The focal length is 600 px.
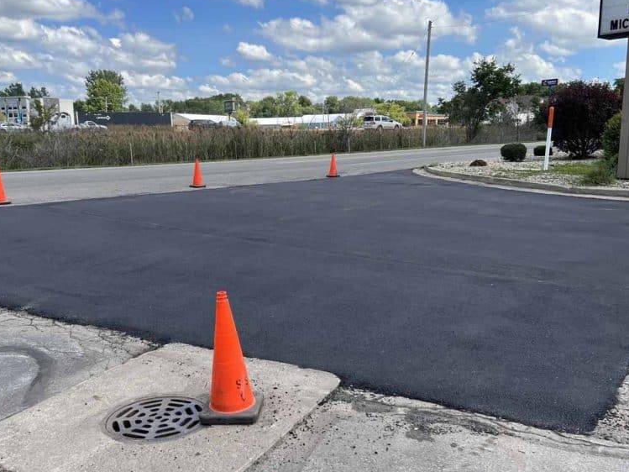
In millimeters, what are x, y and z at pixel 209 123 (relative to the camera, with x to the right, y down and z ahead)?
(-9323, -10022, 52702)

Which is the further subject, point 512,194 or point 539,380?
point 512,194

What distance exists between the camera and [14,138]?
26433 millimetres

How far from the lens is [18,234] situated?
8975 millimetres

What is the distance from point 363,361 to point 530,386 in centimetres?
111

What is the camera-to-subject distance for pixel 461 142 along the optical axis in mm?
49176

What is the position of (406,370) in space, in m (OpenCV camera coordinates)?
(0.63, 0.93, 4.14)

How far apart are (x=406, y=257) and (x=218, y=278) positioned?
2.37 m

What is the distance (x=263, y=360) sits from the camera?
14.2 feet

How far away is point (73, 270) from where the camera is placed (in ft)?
22.4

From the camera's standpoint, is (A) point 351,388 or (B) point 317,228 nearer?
(A) point 351,388

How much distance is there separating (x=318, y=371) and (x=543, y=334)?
74.5 inches

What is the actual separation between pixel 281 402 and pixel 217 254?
4110mm

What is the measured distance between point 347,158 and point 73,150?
12.9 m

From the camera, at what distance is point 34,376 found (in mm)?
4154

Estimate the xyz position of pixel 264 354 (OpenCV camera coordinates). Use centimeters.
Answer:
(-38, 88, 447)

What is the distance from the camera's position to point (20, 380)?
408 centimetres

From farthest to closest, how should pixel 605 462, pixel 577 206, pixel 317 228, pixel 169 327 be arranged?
pixel 577 206, pixel 317 228, pixel 169 327, pixel 605 462

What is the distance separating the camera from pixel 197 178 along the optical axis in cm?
1571

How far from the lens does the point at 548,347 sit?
178 inches

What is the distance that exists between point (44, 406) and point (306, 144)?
3145 centimetres

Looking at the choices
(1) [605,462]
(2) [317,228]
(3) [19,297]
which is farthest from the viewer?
(2) [317,228]

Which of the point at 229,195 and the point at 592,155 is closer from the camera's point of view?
the point at 229,195
